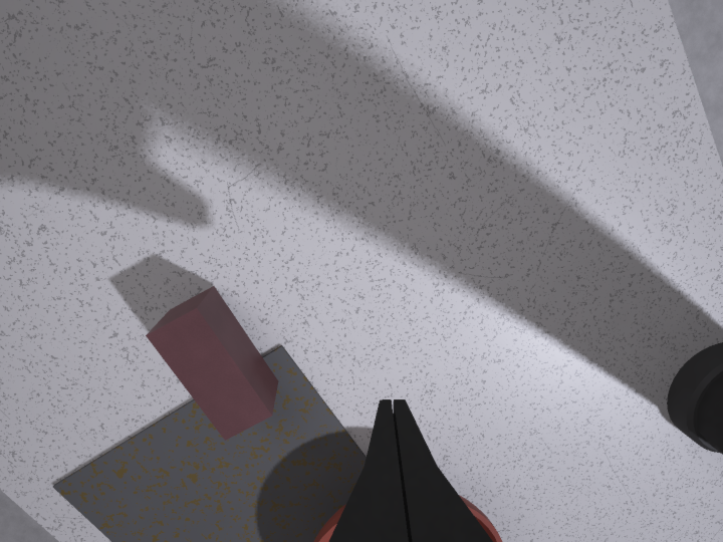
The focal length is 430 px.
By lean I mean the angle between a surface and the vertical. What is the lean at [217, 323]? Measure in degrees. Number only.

0

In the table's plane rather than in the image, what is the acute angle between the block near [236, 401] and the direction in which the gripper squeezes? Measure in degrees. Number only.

63

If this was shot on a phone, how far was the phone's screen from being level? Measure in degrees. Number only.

17

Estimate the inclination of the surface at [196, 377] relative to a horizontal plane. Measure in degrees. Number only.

0

